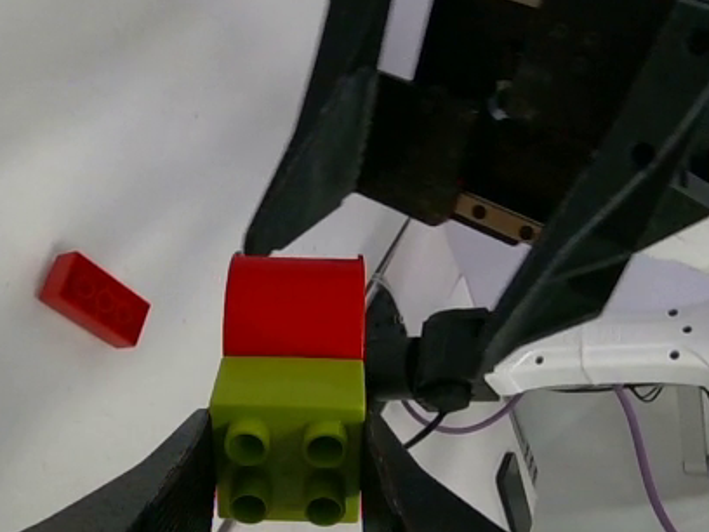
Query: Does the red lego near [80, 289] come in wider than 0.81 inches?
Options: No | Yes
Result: Yes
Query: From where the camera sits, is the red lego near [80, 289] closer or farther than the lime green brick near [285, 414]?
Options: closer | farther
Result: farther
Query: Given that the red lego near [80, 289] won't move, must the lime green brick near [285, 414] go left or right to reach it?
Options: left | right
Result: left
